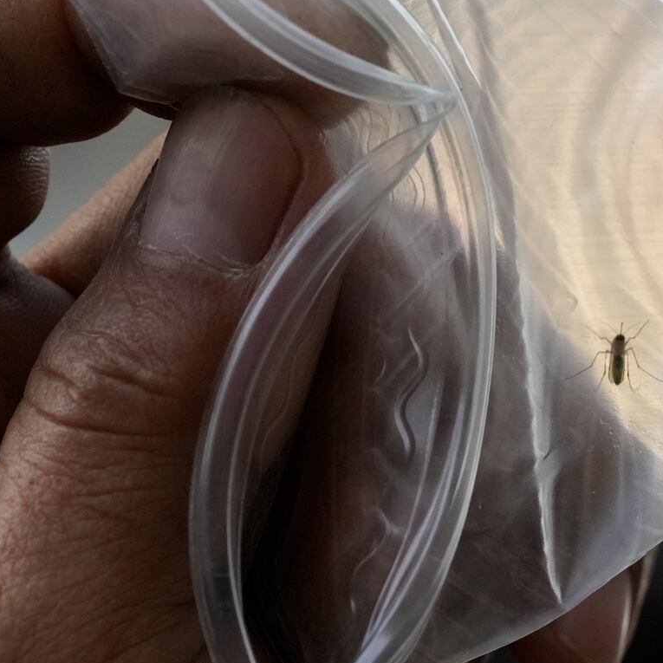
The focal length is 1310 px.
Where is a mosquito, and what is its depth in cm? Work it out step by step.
Pixel: (617, 357)
Opposite edges: (560, 380), (649, 322)
Size in the image = √((649 - 560)² + (380 - 322)²) = 106 px
Real size ≈ 1.1 cm
Distance from the camera = focal length · real size / size in the image = 1310 · 1.1 / 106 = 13.6 cm
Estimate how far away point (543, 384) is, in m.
0.136
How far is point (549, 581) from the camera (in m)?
0.135
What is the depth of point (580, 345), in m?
0.135
